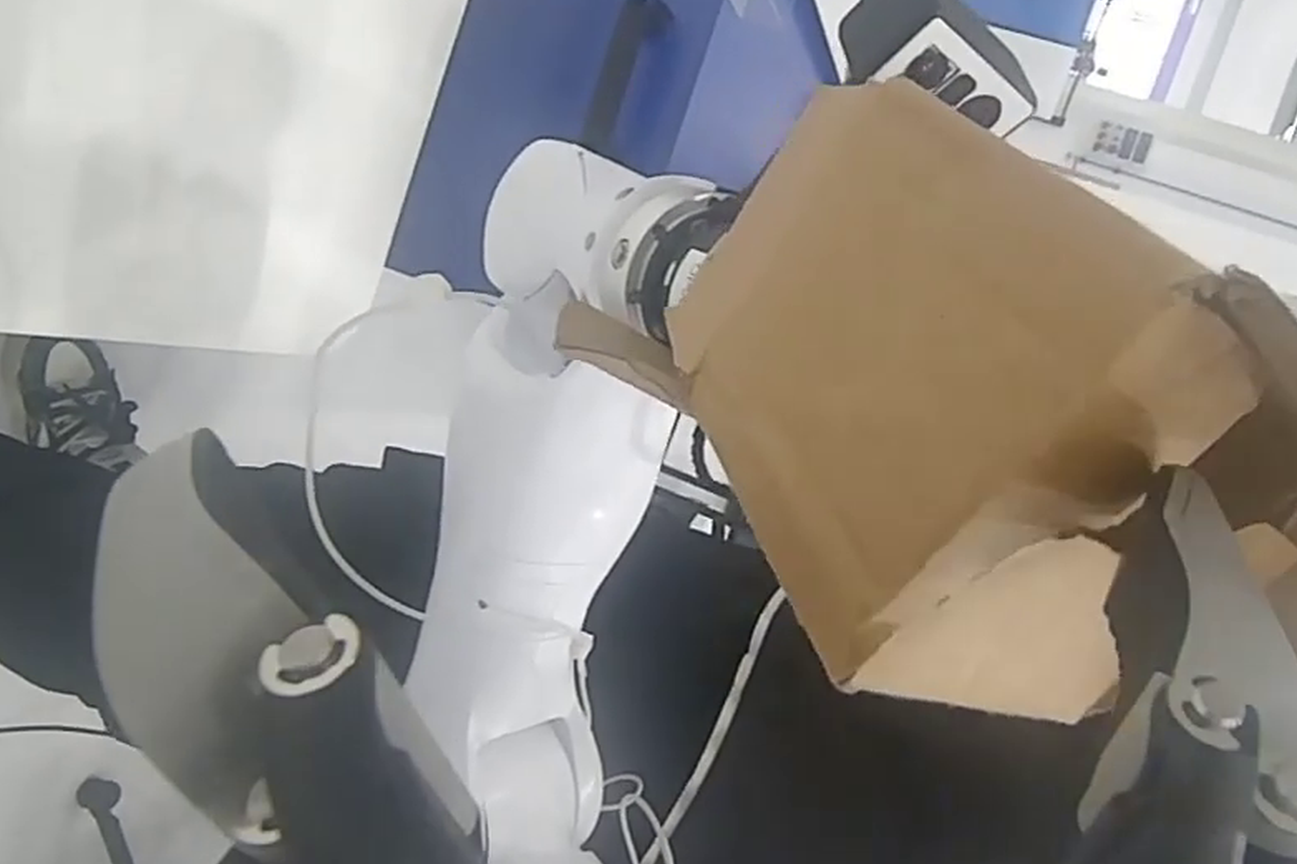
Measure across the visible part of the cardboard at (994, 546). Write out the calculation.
Physical size ~ 8.8 cm
Edge pixels: (836, 681), (1280, 302)
Size in the image = sqrt((1280 - 836)**2 + (681 - 302)**2) = 584 px
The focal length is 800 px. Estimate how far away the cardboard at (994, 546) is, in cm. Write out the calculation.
Distance from the camera = focal length * physical size / size in the image = 800 * 8.8 / 584 = 12.1 cm
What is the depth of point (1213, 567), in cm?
10.3
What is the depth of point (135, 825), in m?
1.389
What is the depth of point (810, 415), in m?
0.145
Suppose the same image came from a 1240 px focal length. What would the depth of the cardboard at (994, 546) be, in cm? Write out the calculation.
Distance from the camera = focal length * physical size / size in the image = 1240 * 8.8 / 584 = 18.7 cm
